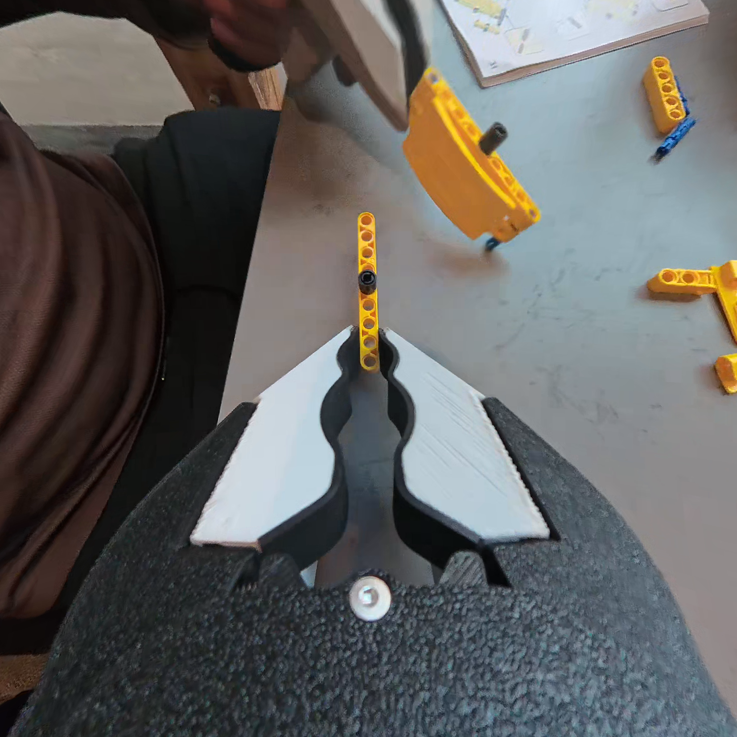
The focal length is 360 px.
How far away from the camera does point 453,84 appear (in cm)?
19.4

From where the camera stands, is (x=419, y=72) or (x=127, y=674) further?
(x=419, y=72)

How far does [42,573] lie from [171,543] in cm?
25.5

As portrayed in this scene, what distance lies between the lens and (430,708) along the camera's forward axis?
0.042 metres

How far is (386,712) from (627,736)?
0.088 feet

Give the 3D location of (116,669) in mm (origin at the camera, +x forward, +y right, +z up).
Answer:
(45, -31, -38)

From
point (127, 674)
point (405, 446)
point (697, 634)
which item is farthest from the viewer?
point (697, 634)

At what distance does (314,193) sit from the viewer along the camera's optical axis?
18.3 centimetres

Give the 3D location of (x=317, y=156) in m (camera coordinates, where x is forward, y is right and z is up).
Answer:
(0.189, -0.026, 0.111)

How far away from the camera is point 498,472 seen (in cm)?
7.6

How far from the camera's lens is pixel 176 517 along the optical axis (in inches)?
2.64

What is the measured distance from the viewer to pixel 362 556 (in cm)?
13.8

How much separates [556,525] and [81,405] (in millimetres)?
256

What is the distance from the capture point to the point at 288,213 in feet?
0.596

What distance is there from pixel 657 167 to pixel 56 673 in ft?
0.843

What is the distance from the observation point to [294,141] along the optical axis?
0.632 feet

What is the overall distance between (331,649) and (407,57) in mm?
193

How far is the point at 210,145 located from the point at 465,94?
248 mm

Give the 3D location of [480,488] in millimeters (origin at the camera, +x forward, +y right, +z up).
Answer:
(72, 23, -24)

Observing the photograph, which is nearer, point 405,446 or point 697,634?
point 405,446

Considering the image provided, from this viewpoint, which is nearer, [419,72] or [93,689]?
[93,689]

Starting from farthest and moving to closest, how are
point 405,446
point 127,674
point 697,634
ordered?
point 697,634
point 405,446
point 127,674

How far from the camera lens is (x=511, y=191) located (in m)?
0.139
